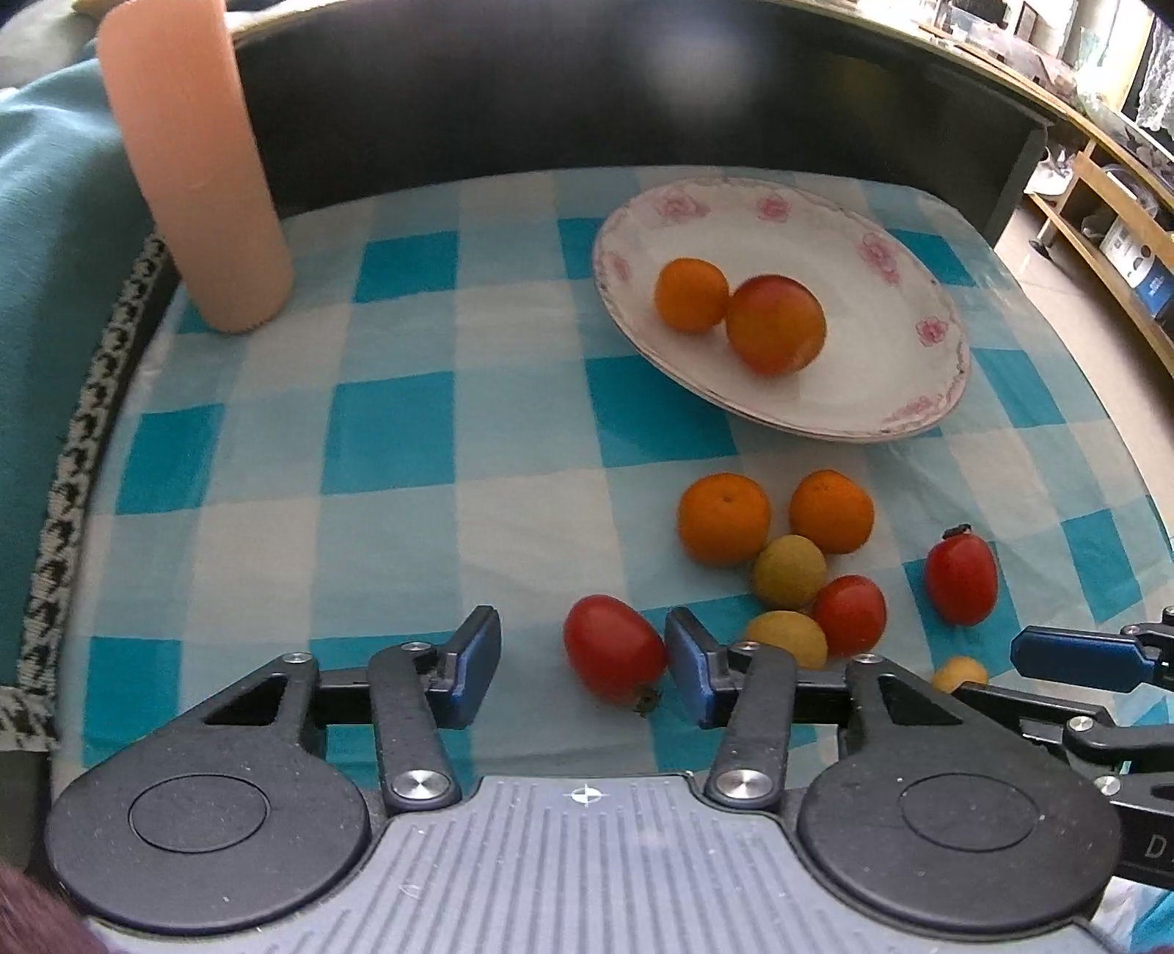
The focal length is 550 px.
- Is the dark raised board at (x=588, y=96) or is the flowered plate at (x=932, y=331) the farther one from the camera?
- The farther one is the dark raised board.
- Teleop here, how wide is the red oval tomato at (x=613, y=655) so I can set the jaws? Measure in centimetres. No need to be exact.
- Roughly 3cm.
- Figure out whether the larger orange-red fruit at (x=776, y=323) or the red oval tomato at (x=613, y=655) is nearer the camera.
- The red oval tomato is in front.
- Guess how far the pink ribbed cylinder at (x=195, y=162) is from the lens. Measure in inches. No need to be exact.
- About 6in from the camera.
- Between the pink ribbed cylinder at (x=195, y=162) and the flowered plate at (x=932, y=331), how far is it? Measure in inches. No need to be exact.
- Somewhere around 14in.
